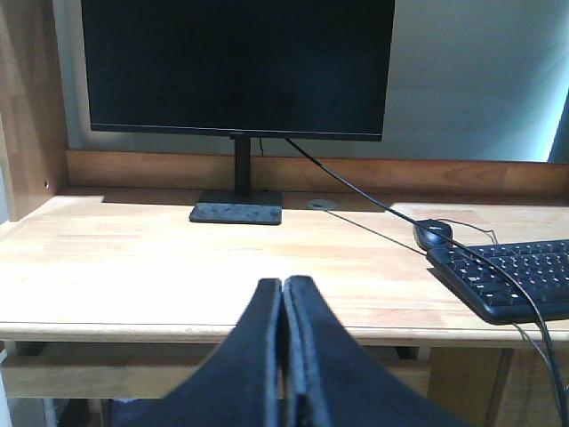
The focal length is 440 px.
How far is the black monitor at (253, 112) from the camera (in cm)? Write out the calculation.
True size ≈ 52.9 cm
Opposite edges: (89, 112), (384, 112)
Size in the image = 384 - 89 = 295 px
Depth = focal length × true size / size in the image = 440 × 52.9 / 295 = 78.9 cm
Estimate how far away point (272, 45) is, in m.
0.763
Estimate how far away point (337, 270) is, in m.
0.657
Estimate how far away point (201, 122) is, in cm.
80.4
